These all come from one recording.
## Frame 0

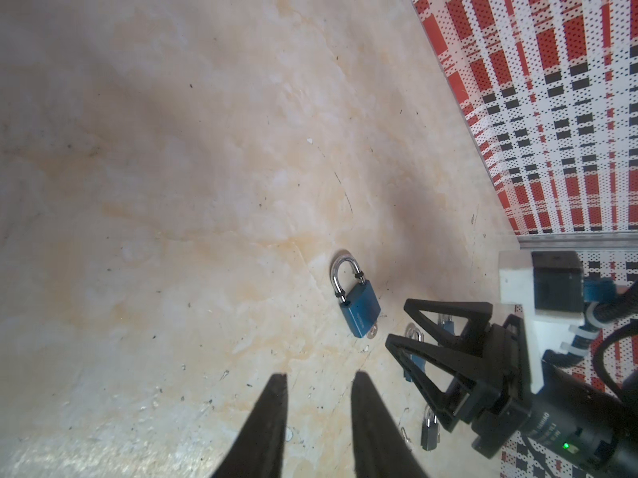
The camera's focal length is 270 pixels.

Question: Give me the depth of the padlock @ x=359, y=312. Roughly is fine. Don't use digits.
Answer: Two hundred seventy-nine millimetres.

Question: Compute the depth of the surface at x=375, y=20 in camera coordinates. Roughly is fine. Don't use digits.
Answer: Three hundred forty-one millimetres.

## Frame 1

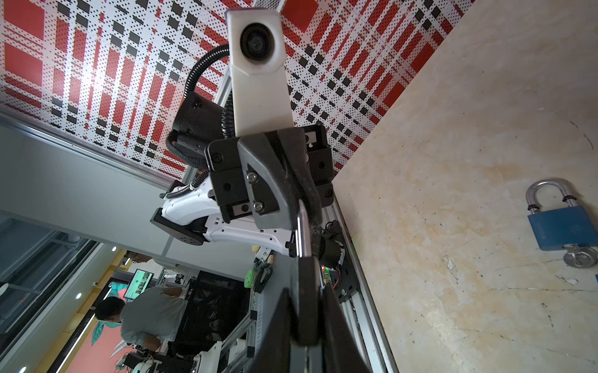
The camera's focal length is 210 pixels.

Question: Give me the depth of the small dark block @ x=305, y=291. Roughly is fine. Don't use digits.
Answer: Eighty millimetres.

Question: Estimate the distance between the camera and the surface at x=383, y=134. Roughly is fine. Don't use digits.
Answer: Five hundred eighty-five millimetres.

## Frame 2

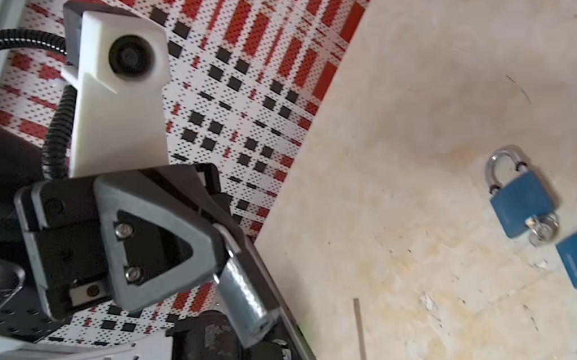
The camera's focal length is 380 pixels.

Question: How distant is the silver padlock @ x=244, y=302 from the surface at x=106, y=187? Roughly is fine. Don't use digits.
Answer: Ninety-one millimetres.

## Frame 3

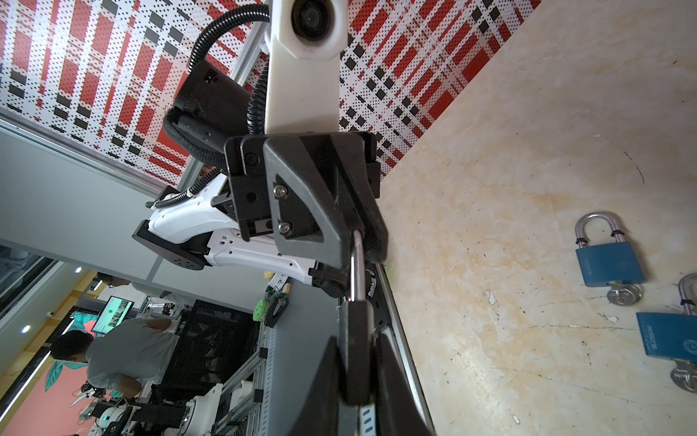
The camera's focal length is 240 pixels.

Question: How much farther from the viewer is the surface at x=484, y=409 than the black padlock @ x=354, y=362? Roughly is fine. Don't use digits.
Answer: Two hundred twenty millimetres.

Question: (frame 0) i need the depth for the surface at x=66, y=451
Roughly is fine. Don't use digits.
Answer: One hundred forty-one millimetres.

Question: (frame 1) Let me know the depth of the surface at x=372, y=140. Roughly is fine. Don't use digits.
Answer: Six hundred twenty-one millimetres.

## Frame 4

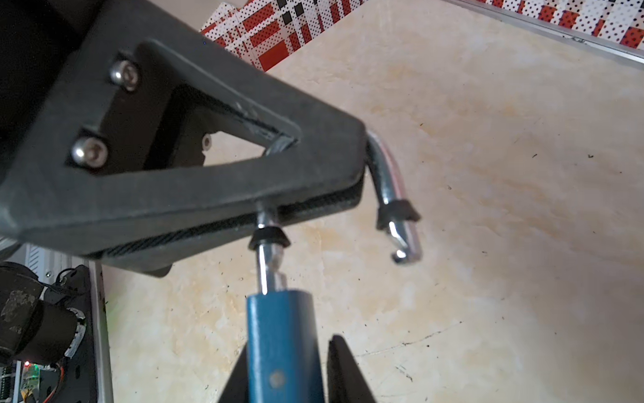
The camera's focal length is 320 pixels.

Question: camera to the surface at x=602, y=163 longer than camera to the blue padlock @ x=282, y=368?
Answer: Yes.

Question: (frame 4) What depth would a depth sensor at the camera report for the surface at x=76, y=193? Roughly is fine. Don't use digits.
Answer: Sixty-two millimetres.

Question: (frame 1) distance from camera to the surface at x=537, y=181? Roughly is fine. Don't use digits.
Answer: Two hundred seventy-three millimetres.

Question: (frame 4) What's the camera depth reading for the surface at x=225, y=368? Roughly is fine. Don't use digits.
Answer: Three hundred thirty-eight millimetres.

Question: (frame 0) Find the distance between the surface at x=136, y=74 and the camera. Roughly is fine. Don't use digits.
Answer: One hundred sixty-six millimetres.

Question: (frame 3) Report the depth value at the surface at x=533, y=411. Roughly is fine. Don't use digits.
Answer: Two hundred sixty-three millimetres.

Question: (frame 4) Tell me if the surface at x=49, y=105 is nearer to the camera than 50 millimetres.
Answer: No.

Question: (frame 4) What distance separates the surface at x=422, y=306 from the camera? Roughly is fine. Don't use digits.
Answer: Three hundred twenty-four millimetres.

